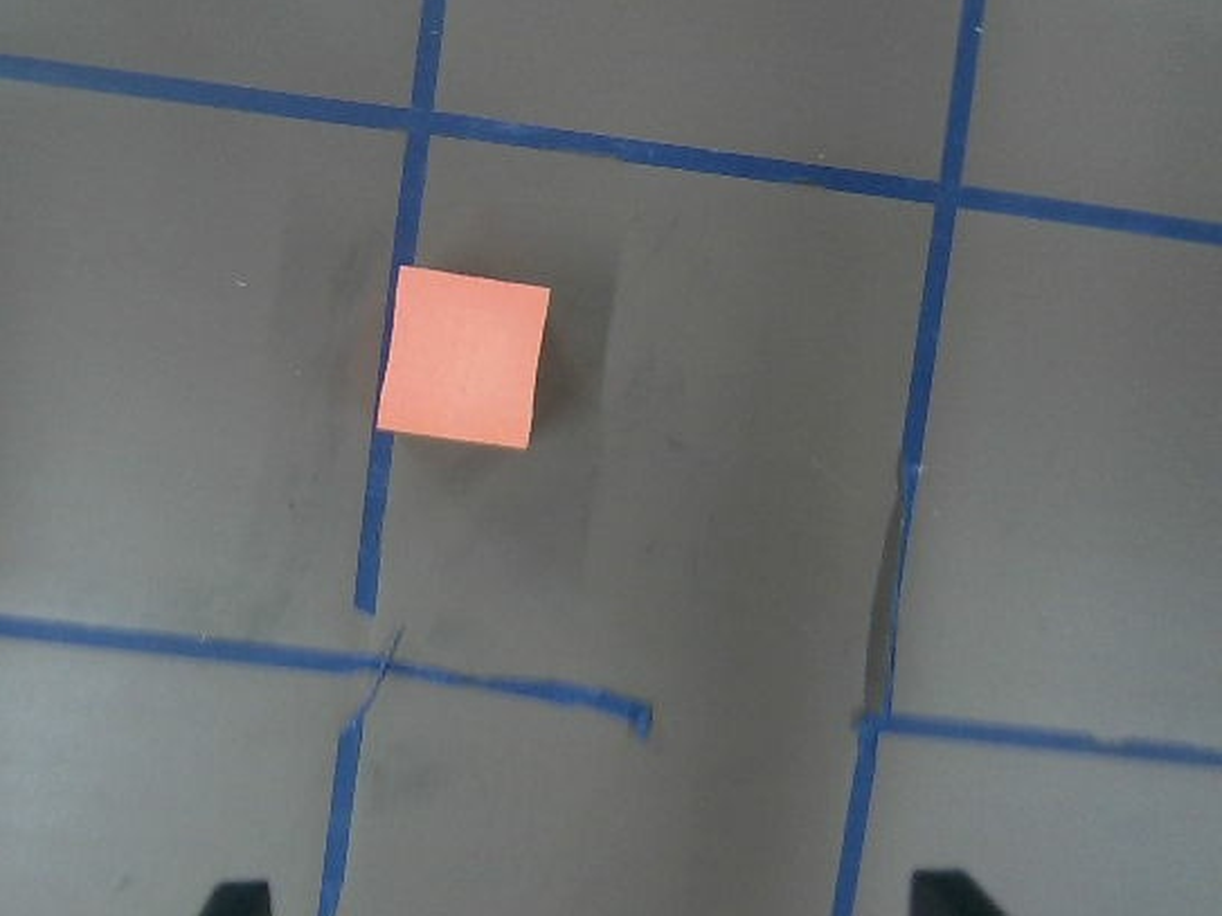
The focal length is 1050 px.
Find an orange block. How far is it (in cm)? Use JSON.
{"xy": [460, 381], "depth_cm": 40.4}
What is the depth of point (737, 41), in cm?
45.7
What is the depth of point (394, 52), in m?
0.45
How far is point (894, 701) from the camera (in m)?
0.49
